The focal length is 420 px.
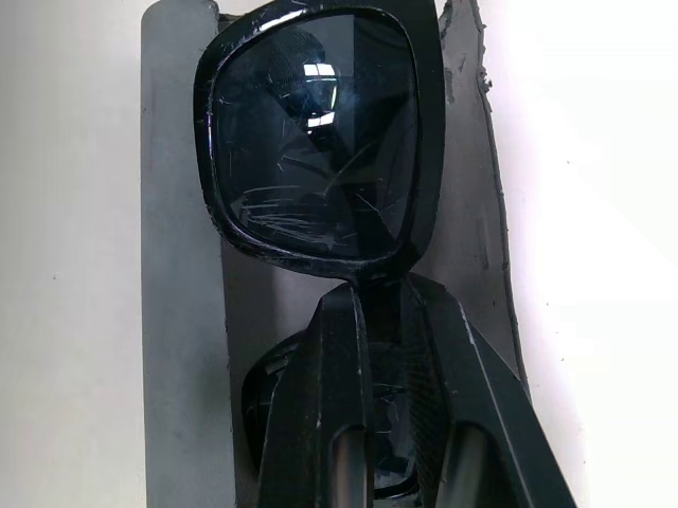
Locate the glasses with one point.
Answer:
(313, 148)

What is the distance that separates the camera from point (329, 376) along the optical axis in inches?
2.49

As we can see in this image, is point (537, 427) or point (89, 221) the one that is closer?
point (537, 427)

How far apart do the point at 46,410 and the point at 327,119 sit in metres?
0.108

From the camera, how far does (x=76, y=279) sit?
12.0cm

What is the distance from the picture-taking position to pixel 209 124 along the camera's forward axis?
9.1 centimetres

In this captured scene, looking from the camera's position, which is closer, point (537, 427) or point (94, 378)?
point (537, 427)

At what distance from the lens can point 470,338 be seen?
0.070 m

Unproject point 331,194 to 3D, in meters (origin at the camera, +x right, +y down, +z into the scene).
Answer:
(0.000, -0.013, 0.093)

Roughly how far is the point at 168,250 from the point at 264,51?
0.051 meters

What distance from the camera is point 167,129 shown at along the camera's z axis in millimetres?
102

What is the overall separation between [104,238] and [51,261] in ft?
0.051

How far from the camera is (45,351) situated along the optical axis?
0.115m

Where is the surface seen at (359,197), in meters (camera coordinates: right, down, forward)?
(0.006, -0.012, 0.093)

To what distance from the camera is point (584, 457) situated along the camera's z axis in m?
0.153

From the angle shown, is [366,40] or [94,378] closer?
[366,40]

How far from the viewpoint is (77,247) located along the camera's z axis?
4.78 inches

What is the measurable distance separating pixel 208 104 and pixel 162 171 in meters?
0.023
